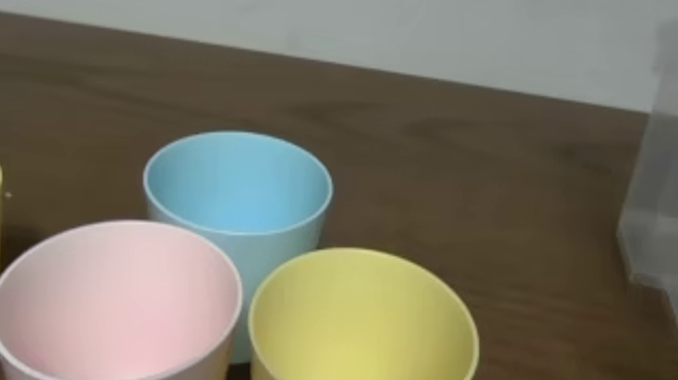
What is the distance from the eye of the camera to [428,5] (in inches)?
22.41

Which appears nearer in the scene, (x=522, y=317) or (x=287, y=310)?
(x=287, y=310)

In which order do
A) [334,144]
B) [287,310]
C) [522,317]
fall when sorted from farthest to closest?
[334,144], [522,317], [287,310]

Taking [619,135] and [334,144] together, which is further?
[619,135]

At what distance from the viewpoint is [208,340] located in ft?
0.84

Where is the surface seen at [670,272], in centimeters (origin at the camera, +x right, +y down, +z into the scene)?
(18.9, 4.7, 38.7)

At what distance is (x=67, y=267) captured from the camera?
24.6 centimetres

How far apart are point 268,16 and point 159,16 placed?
0.307 feet

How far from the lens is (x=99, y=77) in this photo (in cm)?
53.3

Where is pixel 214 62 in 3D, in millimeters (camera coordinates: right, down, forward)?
(-101, -105, 576)

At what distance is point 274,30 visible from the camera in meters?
0.59

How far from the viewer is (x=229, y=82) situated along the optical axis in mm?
553

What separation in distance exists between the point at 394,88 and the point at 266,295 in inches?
14.54

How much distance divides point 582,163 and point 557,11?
0.14 meters

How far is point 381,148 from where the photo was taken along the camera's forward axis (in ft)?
1.63

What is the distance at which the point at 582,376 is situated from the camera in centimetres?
33.6

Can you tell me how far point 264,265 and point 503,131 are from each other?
32.3 cm

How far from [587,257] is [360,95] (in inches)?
8.99

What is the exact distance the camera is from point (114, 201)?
0.41 m

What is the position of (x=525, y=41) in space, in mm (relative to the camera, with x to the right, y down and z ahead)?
(158, -126, 579)

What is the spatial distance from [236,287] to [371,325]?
6.2 cm

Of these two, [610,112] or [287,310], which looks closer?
[287,310]

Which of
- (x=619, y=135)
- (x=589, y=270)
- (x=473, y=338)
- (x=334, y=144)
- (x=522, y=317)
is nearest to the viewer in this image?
(x=473, y=338)
